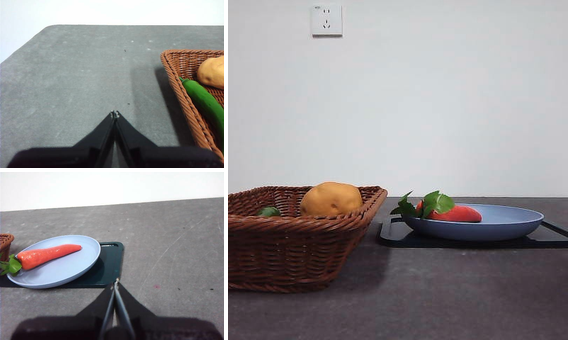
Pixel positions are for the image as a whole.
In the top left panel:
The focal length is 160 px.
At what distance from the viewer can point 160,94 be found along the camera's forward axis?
12.91 inches

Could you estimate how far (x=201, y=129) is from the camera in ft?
0.60

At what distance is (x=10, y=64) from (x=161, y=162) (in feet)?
1.58

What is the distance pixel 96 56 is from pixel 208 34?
1.515 feet

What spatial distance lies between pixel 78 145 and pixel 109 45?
18.88 inches

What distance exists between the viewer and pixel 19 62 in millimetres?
439

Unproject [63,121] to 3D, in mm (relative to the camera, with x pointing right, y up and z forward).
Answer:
(-87, -63, 270)

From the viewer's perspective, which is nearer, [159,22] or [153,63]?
[153,63]

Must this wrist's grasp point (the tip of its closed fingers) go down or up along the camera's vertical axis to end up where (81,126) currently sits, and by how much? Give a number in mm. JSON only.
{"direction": "down", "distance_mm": 43}

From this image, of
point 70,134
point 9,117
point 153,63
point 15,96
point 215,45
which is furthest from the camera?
point 215,45

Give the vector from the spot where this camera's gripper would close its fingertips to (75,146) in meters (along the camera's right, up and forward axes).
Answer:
(-0.019, -0.004, -0.054)

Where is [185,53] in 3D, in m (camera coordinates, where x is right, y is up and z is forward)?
(0.157, 0.069, 0.353)

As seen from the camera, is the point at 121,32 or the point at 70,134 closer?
the point at 70,134

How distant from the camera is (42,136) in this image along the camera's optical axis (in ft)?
0.80

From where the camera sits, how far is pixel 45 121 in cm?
27.0

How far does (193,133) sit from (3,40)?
0.85m

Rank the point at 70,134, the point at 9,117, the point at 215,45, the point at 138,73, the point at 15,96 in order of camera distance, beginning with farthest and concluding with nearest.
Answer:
the point at 215,45 > the point at 138,73 > the point at 15,96 > the point at 9,117 > the point at 70,134

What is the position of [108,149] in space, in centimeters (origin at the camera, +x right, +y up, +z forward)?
(-0.4, -3.9, 9.6)

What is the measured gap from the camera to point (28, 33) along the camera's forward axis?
0.73m

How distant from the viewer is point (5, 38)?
2.397 ft

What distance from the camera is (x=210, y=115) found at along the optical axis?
240 millimetres

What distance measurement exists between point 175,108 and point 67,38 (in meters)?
0.46

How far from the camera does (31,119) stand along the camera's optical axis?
0.897 ft

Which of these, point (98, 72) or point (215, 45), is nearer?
point (98, 72)

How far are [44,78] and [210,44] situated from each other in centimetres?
52.9

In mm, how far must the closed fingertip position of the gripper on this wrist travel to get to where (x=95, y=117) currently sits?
151

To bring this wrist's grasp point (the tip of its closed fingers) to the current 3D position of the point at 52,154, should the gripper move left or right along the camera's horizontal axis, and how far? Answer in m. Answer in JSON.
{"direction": "left", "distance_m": 0.021}
